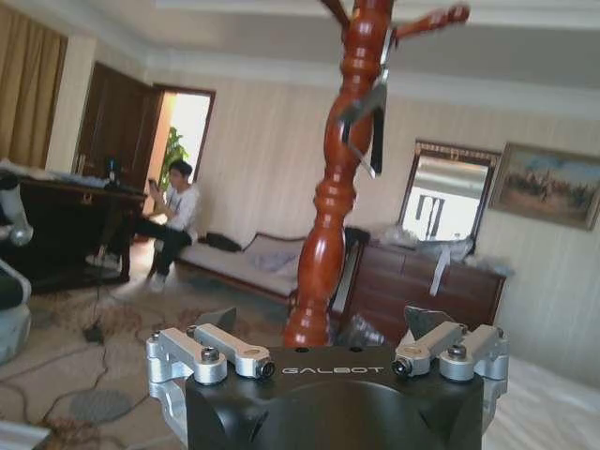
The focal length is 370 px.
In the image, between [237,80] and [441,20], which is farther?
[237,80]

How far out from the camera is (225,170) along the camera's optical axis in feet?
13.81

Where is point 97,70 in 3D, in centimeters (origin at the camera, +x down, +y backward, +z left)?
(-172.5, -396.4, 220.9)

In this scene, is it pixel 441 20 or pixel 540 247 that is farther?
pixel 540 247

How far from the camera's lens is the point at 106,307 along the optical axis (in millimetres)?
2633

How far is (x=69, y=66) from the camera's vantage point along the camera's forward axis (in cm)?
400.1

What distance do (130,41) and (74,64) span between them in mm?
664

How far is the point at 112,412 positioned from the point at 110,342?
661 mm

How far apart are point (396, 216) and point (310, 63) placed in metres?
1.81

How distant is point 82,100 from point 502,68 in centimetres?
411.1

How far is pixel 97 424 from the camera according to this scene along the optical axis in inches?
58.42

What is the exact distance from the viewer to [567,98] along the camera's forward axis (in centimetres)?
311.8

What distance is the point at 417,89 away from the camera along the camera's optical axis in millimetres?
3526

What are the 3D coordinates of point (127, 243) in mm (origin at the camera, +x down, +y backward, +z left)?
(117, -3286, 1563)

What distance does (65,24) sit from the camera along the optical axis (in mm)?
3771

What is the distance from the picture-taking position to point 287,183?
3954mm

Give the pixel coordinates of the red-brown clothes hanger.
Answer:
[328, 225]

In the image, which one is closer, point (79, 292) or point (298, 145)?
point (79, 292)
